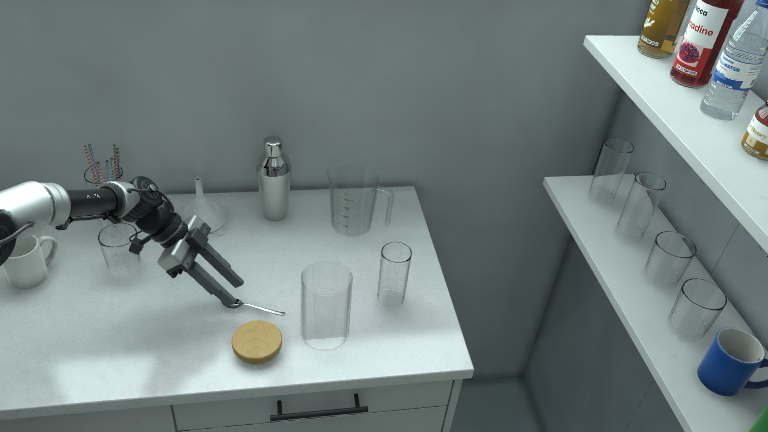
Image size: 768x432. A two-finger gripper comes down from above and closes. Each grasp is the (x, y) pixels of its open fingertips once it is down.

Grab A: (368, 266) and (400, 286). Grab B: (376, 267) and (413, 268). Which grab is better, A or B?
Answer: B

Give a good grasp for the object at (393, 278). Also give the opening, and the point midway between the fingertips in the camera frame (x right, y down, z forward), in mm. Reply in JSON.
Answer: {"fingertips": [[377, 270], [413, 270]], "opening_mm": 76, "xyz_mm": [23, 113, 1380]}

